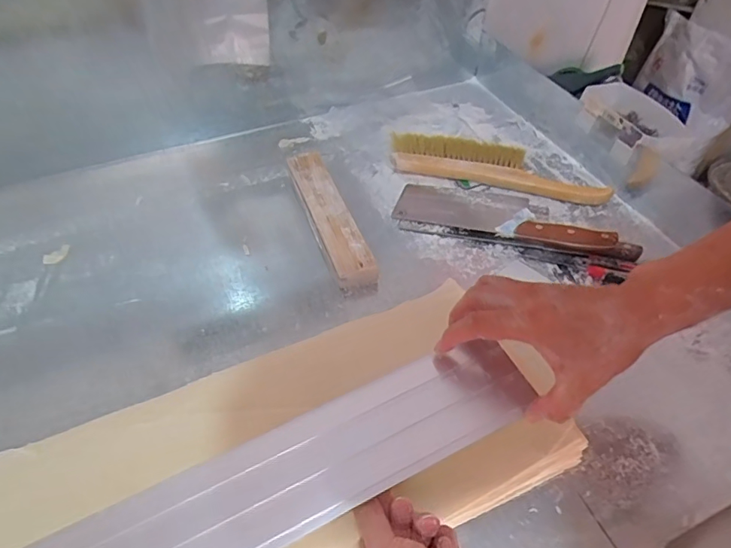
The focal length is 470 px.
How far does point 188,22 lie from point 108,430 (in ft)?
1.934

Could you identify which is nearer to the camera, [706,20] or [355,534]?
[355,534]

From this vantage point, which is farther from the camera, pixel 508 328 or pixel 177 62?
pixel 177 62

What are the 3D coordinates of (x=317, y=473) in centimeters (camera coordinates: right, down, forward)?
(-3.9, 16.3, 38.6)

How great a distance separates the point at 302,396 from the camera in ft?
1.594

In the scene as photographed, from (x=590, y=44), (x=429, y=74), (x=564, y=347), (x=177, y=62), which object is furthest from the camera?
(x=590, y=44)

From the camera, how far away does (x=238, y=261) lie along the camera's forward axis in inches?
26.01

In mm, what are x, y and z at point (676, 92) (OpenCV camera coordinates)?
(1142, -664, 1737)

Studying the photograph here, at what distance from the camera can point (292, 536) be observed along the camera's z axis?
360mm

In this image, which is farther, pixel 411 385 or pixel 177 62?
pixel 177 62

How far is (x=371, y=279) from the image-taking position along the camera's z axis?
2.040ft

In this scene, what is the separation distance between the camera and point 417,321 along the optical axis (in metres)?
0.533

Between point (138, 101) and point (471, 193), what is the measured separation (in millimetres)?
555

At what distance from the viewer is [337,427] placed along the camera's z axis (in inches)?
16.10

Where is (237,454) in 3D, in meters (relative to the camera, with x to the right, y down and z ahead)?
(-0.108, 0.152, 0.400)

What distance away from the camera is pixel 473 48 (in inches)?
39.48

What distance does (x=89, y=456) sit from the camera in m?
0.446

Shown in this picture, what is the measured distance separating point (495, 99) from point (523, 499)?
0.814 meters

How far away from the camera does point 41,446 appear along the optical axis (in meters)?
0.453

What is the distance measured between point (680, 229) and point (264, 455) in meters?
0.683

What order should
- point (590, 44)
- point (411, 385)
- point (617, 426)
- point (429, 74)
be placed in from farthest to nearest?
point (590, 44)
point (429, 74)
point (617, 426)
point (411, 385)

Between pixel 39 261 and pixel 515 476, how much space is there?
0.652 meters

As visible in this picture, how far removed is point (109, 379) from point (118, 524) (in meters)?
0.193
